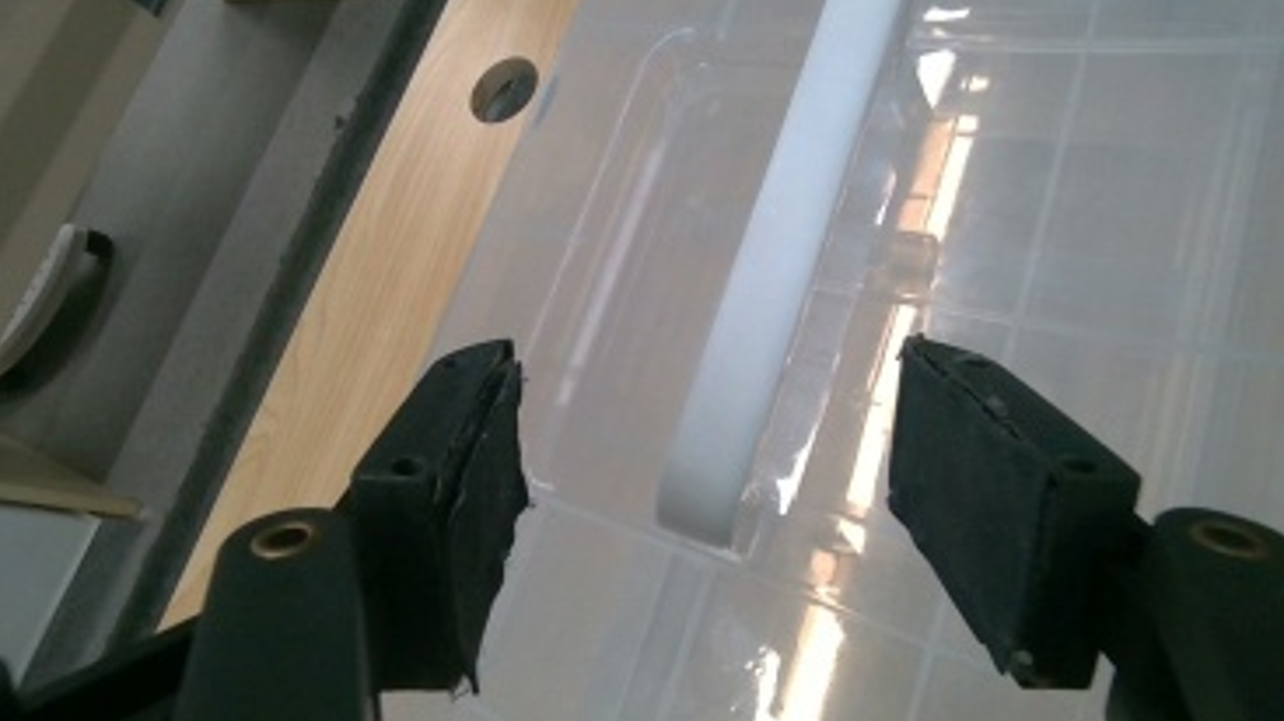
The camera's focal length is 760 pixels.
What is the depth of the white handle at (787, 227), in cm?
11.8
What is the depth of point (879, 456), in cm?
31.9
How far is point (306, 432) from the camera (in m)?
0.453
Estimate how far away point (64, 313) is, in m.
1.675
